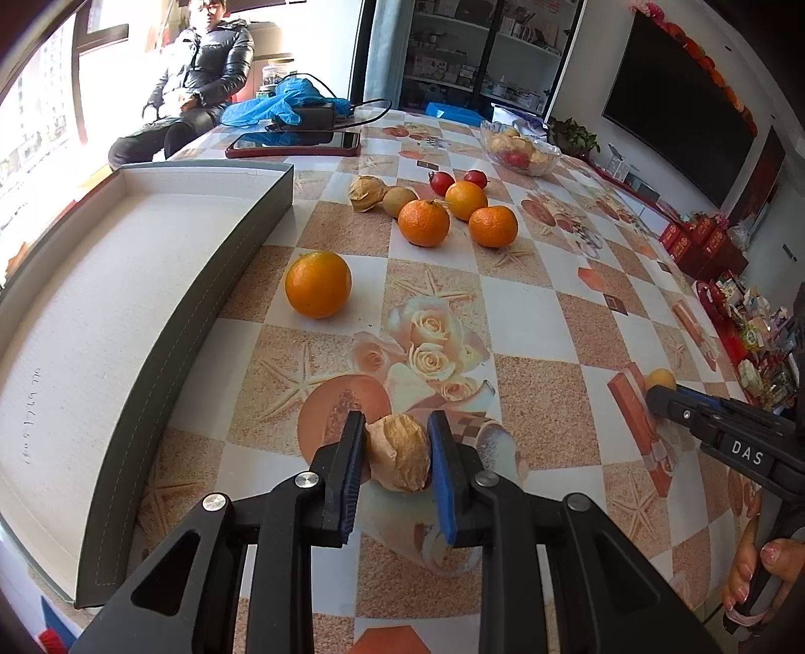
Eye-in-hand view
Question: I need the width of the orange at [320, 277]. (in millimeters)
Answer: It's about 33 millimeters across.

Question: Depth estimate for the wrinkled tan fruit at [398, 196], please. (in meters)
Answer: 0.210 meters, roughly.

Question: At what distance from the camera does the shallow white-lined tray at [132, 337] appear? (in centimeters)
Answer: I'd say 12.6 centimeters.

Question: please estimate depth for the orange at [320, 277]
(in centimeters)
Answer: 14.2 centimeters.

